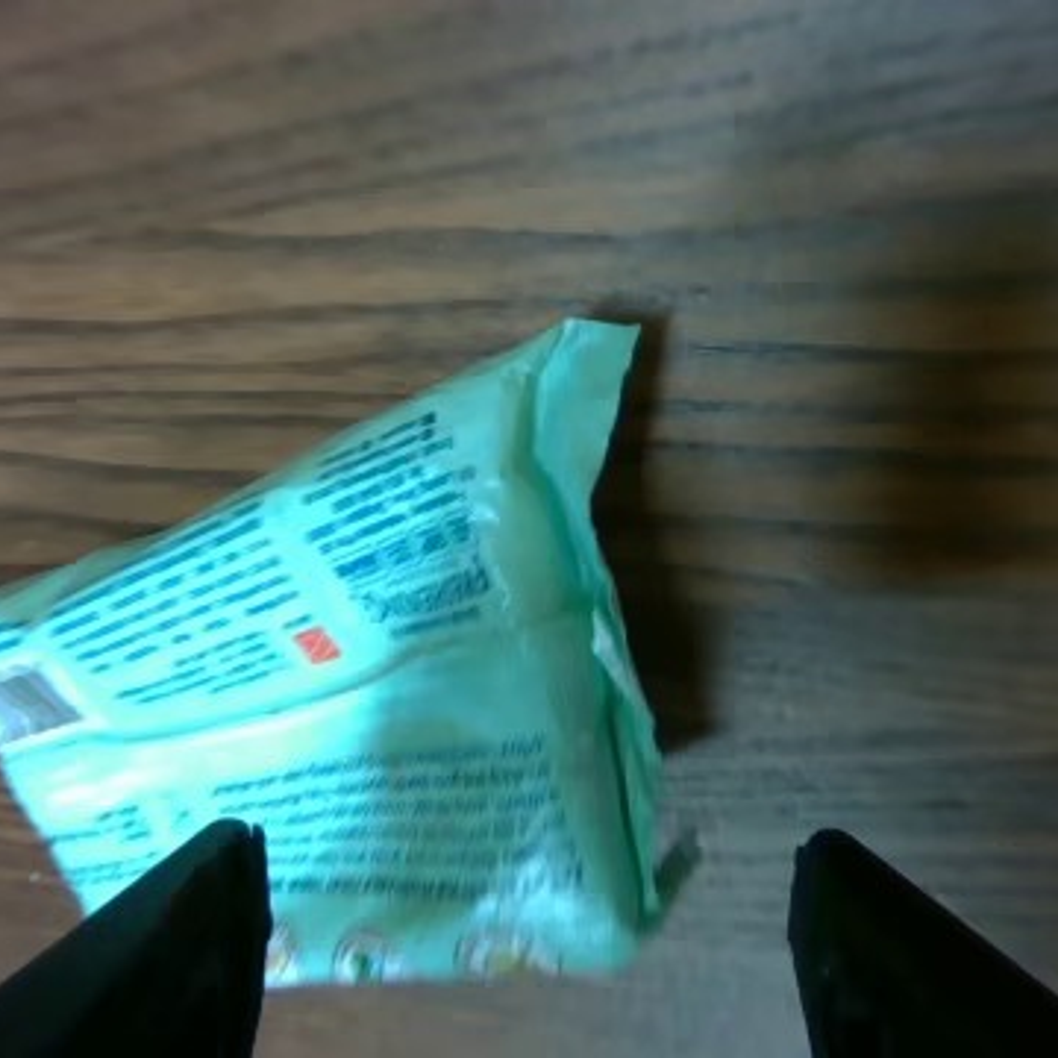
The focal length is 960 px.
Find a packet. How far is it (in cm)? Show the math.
Location: (327, 665)
Edges: (276, 473), (494, 974)
Span in pixels = √((494 - 276)² + (974 - 473)²) = 546 px
True span ≈ 6.9 cm
Depth = focal length · true span / span in pixels = 960 · 6.9 / 546 = 12.1 cm
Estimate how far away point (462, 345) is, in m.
0.13
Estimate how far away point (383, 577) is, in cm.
11.5
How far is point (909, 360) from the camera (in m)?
0.11
